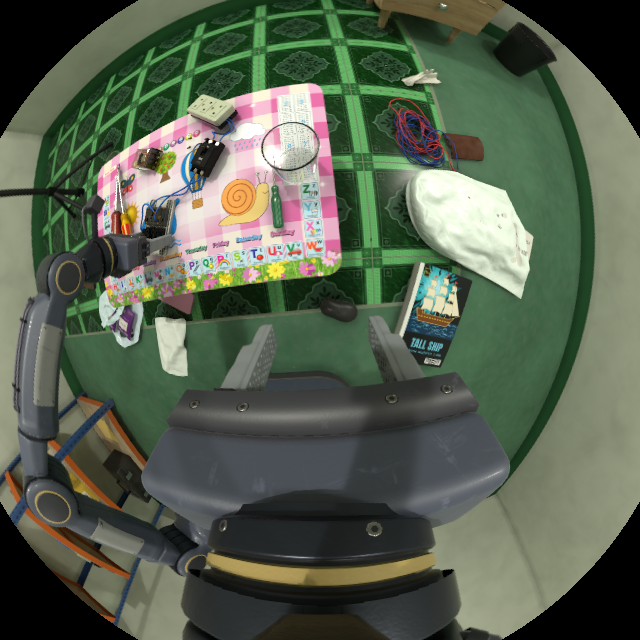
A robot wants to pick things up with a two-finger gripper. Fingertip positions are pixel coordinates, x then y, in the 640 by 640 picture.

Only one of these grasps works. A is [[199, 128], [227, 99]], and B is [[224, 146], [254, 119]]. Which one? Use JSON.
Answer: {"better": "A", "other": "misses"}

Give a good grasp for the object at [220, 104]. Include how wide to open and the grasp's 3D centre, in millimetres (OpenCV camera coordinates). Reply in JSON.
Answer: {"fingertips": [[201, 127], [230, 102]], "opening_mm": 75, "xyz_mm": [-201, -395, 260]}

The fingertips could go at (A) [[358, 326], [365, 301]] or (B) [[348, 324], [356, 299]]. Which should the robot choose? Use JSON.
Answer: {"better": "B", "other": "misses"}

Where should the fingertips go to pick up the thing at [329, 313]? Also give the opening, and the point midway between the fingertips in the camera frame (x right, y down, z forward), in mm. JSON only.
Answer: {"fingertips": [[335, 320], [341, 296]], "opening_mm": 77, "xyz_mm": [54, -33, 648]}

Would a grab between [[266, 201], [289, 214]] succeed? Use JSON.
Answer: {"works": true}

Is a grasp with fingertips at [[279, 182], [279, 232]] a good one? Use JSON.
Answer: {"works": false, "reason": "blocked"}

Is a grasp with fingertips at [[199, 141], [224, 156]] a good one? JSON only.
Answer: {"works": true}

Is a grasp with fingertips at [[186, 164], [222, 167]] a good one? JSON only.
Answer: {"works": true}

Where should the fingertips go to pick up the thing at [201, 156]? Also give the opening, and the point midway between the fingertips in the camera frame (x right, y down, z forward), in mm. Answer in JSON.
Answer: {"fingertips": [[194, 150], [221, 164]], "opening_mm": 74, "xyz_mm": [-199, -289, 282]}

